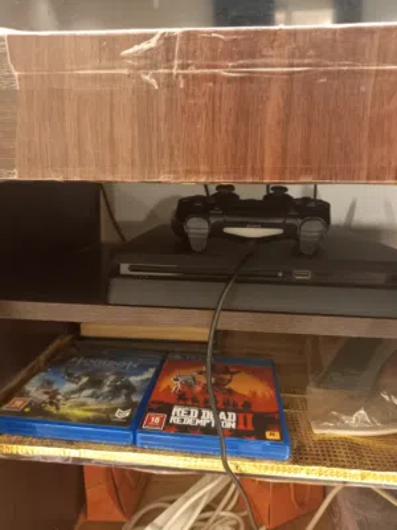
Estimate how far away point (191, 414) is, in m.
0.41
